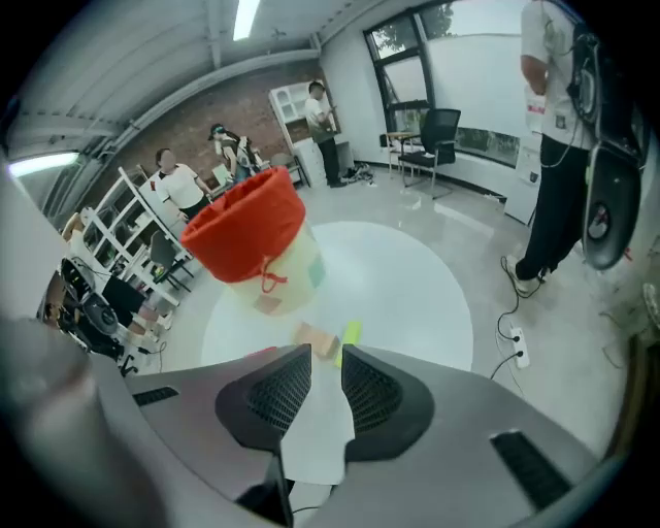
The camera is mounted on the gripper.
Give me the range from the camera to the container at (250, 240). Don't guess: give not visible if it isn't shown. 0.15 m
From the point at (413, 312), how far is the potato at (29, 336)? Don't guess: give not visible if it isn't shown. not visible
